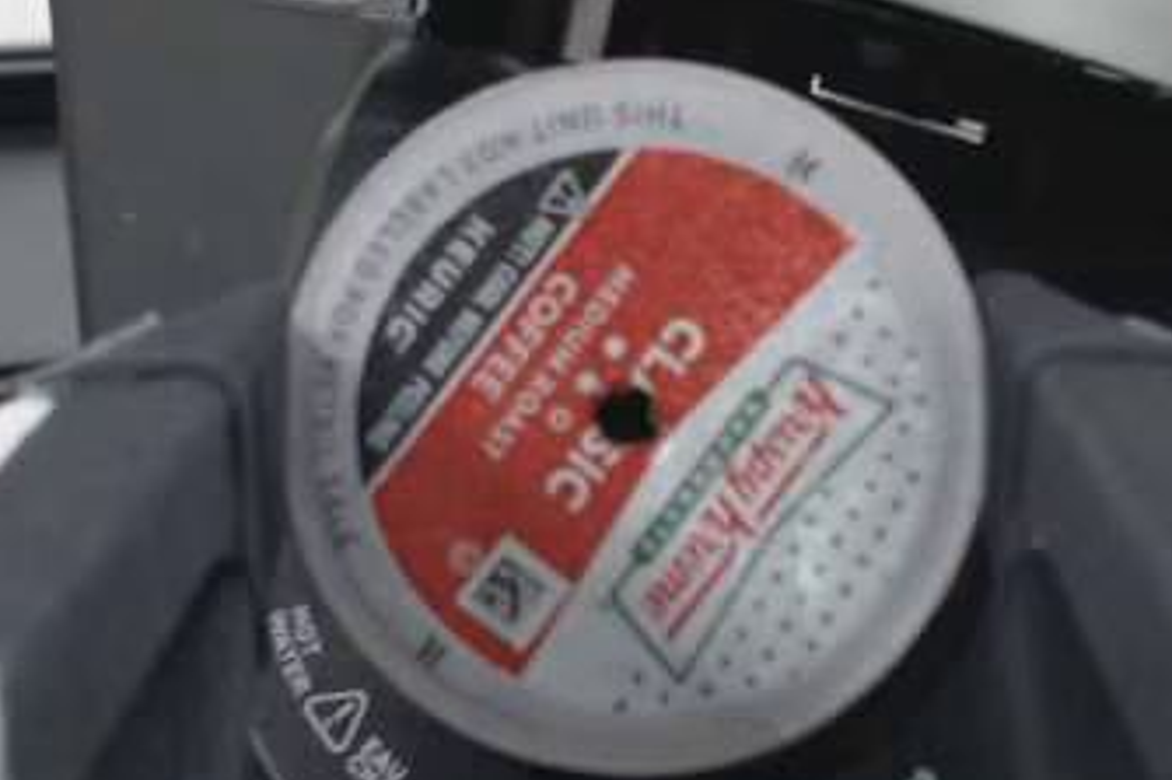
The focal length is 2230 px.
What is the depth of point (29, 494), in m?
0.09
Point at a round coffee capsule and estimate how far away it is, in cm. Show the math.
Location: (568, 550)
Edge pixels: (636, 64), (636, 774)
Size in pixels = 774 − 64 = 710 px
Actual size ≈ 3.9 cm
Distance from the camera = focal length × actual size ÷ size in pixels = 2230 × 3.9 ÷ 710 = 12.2 cm
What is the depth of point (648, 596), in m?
0.12
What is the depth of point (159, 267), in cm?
32.1
